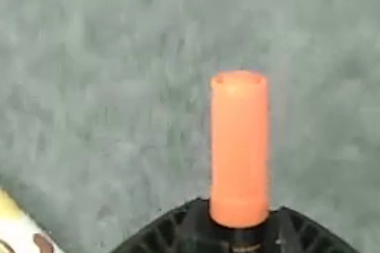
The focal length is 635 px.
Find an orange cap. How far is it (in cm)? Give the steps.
Position in the image: (240, 146)
Endpoints: (211, 150), (269, 149)
Size in the image = sqrt((269 - 211)^2 + (150 - 149)^2) = 58 px
Real size: about 1.1 cm
Depth = focal length * real size / size in the image = 635 * 1.1 / 58 = 12.0 cm
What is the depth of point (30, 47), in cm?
20.3
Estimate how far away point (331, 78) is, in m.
0.231
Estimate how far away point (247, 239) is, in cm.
12.4
